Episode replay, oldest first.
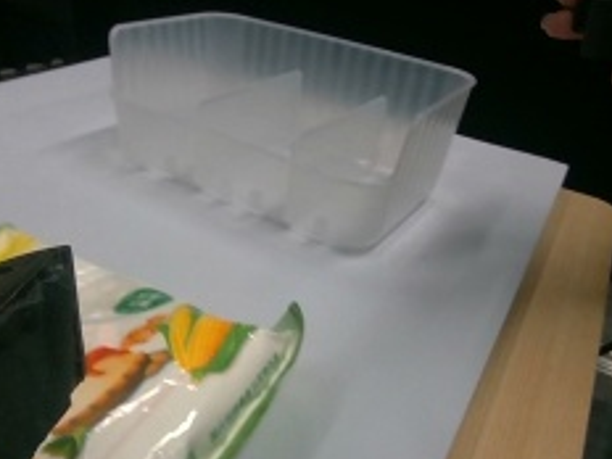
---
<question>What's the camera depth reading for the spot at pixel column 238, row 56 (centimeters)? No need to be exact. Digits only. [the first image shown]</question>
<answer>49</answer>
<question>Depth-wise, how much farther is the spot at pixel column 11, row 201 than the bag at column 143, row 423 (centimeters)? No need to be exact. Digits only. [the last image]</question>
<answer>19</answer>
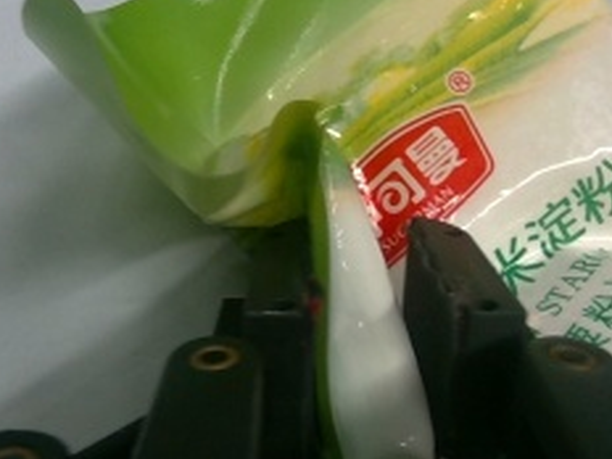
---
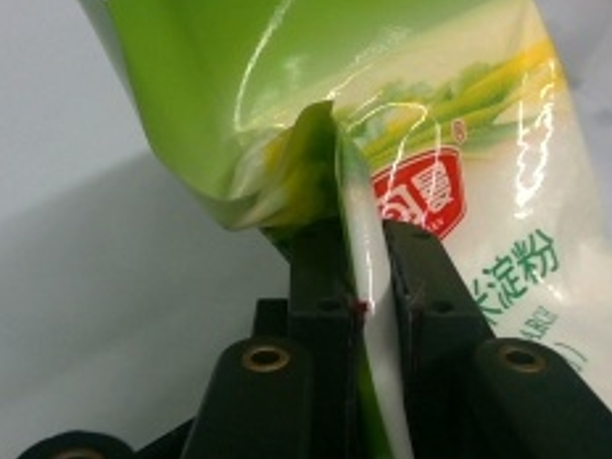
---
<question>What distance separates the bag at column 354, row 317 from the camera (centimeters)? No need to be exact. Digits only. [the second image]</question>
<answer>8</answer>
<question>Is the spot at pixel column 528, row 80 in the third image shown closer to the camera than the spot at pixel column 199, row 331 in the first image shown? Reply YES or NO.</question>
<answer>YES</answer>
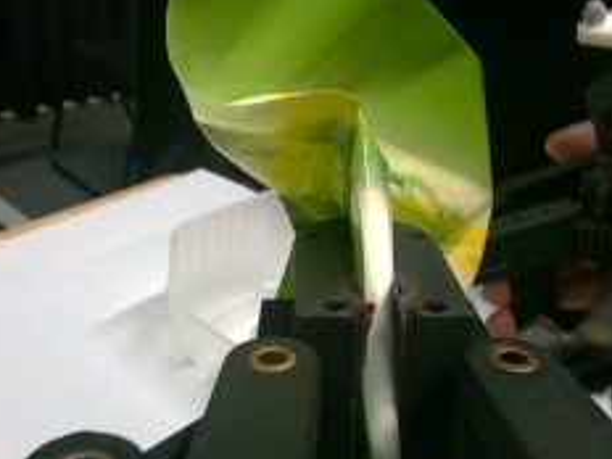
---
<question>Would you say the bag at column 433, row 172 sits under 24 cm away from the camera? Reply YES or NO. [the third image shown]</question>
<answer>YES</answer>
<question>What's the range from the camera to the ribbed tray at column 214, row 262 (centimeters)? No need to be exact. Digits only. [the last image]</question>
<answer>44</answer>
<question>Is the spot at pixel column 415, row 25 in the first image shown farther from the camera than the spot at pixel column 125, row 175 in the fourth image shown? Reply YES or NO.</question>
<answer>NO</answer>
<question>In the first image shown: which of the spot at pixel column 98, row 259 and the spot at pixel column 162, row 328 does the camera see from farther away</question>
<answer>spot at pixel column 98, row 259</answer>
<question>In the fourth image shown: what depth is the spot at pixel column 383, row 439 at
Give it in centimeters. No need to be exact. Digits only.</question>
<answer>8</answer>
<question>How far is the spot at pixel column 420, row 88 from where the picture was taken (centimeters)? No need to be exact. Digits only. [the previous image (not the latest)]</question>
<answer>11</answer>
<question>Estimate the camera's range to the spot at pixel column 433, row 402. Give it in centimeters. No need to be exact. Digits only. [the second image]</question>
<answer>8</answer>
